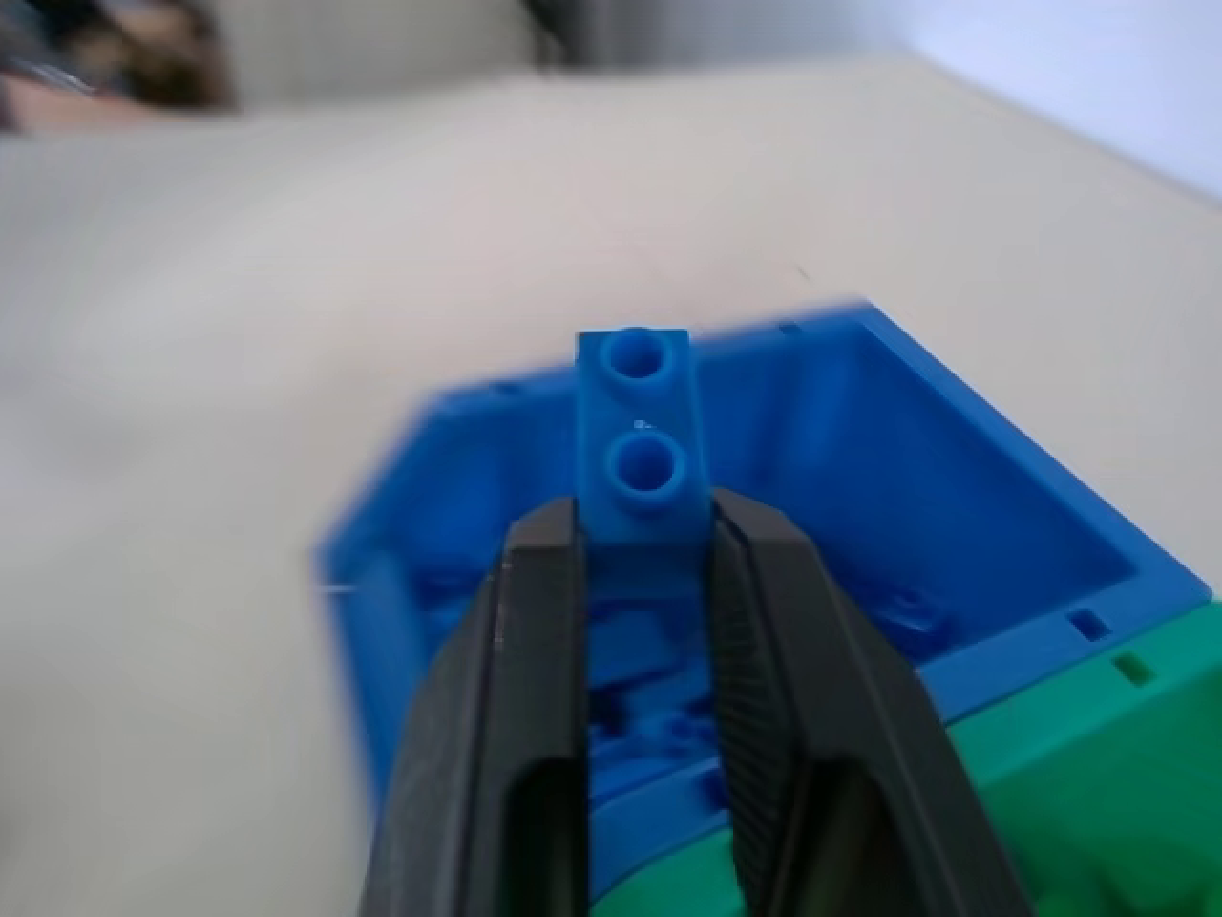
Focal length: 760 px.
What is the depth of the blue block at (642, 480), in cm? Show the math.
Actual span ≈ 3.6 cm
Edge pixels: (632, 329), (650, 599)
Span in the image = √((650 − 632)² + (599 − 329)²) = 271 px
Depth = focal length × actual span ÷ span in the image = 760 × 3.6 ÷ 271 = 10.1 cm
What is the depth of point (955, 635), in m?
0.20
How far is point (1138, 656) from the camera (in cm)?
13.9
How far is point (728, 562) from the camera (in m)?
0.08
